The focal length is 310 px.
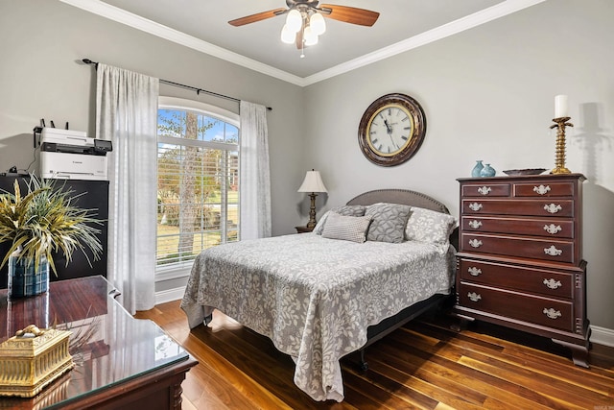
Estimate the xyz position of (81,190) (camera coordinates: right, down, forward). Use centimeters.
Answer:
(-187, -12, 258)

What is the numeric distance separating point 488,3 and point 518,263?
7.95ft

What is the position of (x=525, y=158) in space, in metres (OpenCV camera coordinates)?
(2.04, -0.43, 2.91)

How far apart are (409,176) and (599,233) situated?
176 cm

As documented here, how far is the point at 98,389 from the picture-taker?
75 cm

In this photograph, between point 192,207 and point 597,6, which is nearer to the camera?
point 597,6

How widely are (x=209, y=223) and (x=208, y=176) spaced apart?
1.97 ft

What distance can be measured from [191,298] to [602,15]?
418 cm

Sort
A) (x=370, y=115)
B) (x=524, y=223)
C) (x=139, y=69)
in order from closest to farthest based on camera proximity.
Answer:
(x=524, y=223)
(x=139, y=69)
(x=370, y=115)

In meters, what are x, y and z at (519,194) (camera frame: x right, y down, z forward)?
(1.70, -0.08, 2.50)

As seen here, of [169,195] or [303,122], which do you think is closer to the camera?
[169,195]

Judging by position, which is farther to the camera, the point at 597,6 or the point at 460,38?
the point at 460,38

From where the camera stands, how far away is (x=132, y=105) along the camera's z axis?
318cm

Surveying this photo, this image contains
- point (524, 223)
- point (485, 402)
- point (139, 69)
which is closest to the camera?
point (485, 402)

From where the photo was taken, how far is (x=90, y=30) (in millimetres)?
2984

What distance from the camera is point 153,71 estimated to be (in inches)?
134

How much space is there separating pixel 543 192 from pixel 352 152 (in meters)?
2.37

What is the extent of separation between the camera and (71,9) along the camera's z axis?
2.88 metres

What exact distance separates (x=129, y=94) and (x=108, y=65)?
305 mm

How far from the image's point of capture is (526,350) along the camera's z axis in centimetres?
244

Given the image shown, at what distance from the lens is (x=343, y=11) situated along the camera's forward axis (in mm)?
2227

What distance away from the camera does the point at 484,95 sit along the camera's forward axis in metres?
3.15

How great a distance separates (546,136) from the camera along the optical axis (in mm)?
2779
